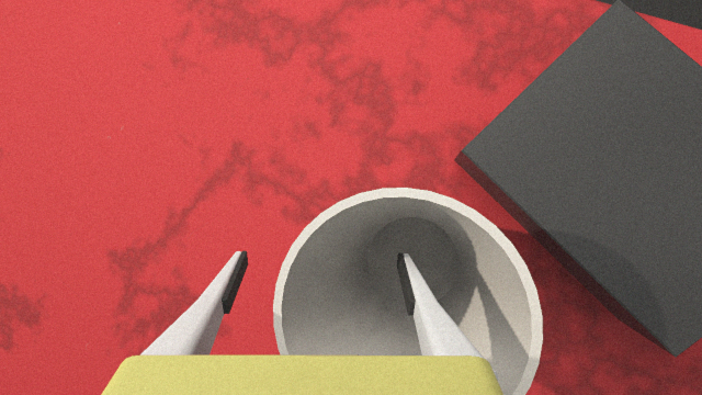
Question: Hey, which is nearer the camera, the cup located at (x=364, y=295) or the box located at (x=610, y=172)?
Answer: The box.

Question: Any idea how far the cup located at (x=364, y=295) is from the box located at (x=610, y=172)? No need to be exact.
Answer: 13 cm.

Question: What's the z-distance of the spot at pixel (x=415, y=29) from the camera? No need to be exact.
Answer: 22 cm.

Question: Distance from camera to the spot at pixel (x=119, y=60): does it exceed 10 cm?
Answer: Yep.

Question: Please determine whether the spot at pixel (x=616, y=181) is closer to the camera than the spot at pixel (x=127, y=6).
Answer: Yep.

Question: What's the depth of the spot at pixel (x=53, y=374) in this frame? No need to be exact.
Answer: 28 cm.

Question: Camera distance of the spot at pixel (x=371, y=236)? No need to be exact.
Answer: 21 cm.

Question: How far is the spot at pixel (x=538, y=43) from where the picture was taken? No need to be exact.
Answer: 21 cm.

